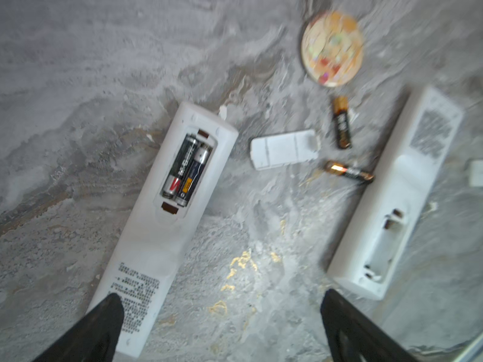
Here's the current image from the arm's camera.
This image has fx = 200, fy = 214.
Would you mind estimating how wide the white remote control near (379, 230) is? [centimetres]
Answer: 4.8 cm
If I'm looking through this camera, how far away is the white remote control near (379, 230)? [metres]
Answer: 0.175 m
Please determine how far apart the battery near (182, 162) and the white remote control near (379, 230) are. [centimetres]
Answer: 17.5 cm
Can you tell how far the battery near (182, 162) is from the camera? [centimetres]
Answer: 14.9 cm
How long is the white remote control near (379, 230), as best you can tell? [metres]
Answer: 0.179 m
